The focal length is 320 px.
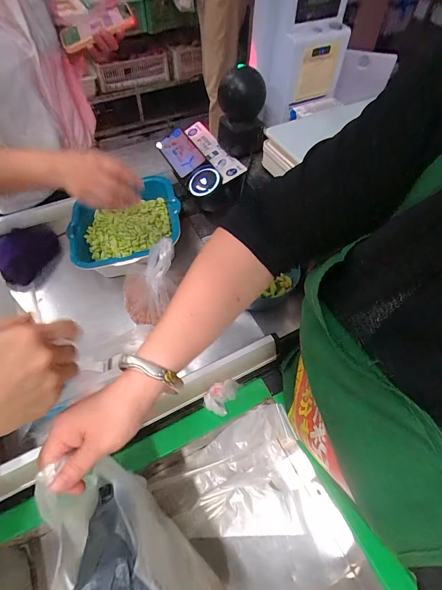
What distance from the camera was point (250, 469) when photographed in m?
0.573

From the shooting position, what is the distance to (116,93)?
92.11 inches

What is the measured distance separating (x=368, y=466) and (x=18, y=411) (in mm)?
271

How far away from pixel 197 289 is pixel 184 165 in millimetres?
499

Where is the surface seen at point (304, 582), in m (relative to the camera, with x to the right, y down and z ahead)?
(0.133, 0.461, 0.507)

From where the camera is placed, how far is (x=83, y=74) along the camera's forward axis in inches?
78.39

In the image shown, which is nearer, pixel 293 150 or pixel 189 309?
pixel 189 309

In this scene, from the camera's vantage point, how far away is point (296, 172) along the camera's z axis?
30.5 centimetres

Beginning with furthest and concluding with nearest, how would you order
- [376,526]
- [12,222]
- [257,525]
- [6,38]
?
[12,222] > [6,38] > [257,525] > [376,526]

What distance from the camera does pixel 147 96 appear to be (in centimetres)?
239.6

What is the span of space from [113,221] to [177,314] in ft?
1.588

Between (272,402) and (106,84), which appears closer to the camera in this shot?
(272,402)

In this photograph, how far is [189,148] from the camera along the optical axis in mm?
747

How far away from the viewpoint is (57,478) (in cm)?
27.2

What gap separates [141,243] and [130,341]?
27.9 cm

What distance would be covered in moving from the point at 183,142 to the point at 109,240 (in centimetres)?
30.0

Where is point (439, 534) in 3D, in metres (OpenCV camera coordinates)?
(0.132, 0.145, 0.192)

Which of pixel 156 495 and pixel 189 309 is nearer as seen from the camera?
pixel 189 309

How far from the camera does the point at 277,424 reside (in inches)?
21.44

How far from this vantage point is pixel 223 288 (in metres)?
0.317

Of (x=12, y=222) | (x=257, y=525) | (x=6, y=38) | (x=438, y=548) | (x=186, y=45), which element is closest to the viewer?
(x=438, y=548)

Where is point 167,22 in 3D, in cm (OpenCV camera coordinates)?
(-33.7, -171.2, 199.2)

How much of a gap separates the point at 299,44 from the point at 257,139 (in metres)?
0.174
